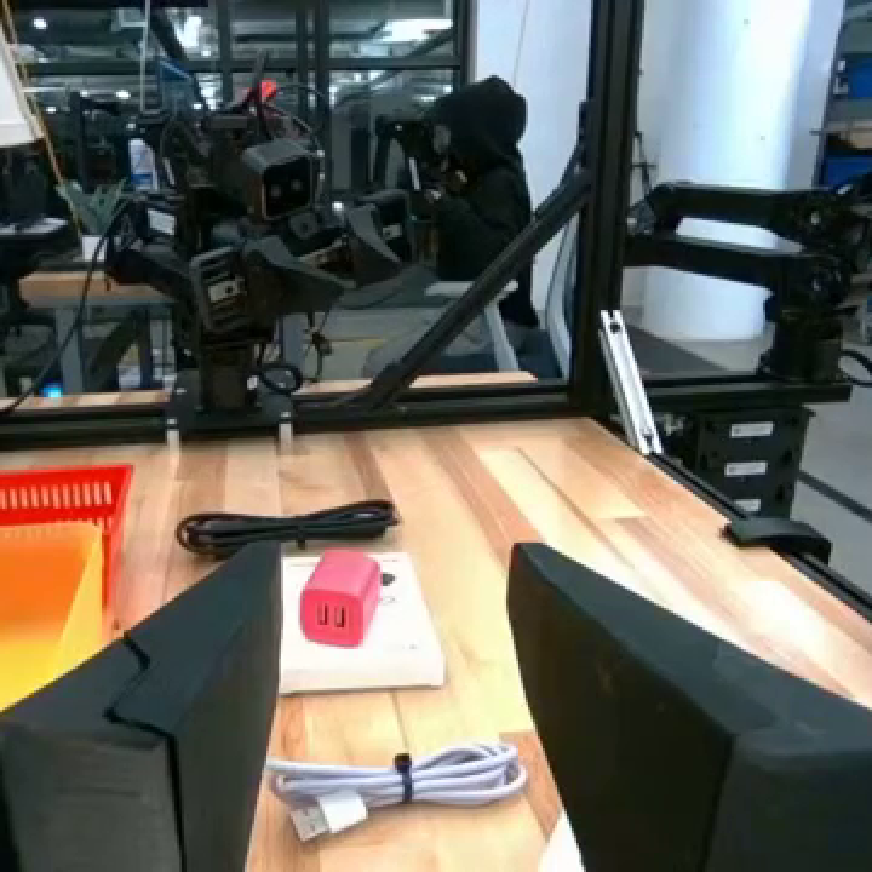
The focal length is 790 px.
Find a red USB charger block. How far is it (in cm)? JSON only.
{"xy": [342, 582], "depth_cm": 39.2}
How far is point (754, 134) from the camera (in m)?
3.433
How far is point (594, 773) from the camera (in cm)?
8.0
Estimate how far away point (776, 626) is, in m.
0.434
